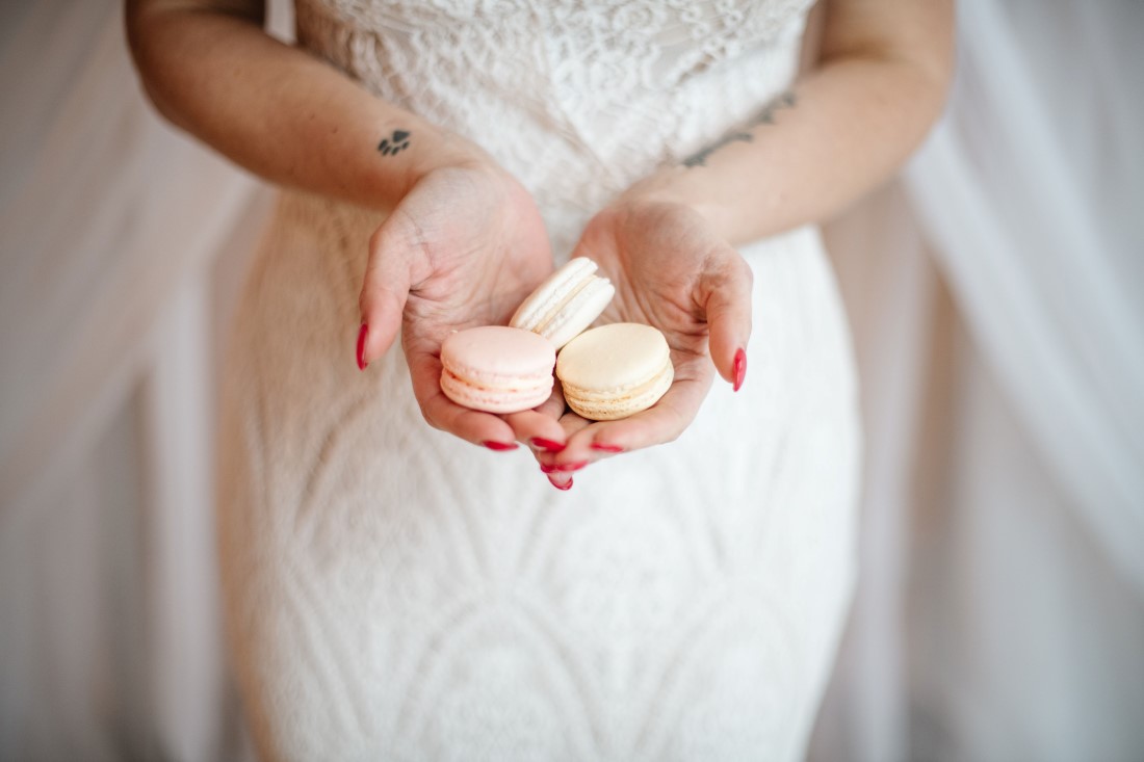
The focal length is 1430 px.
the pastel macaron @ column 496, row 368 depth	56.0 cm
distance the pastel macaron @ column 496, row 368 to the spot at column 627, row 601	15.9 cm
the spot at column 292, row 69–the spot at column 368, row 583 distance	23.7 cm
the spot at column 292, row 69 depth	64.9 cm
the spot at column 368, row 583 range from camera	66.1 cm
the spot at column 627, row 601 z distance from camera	66.3 cm
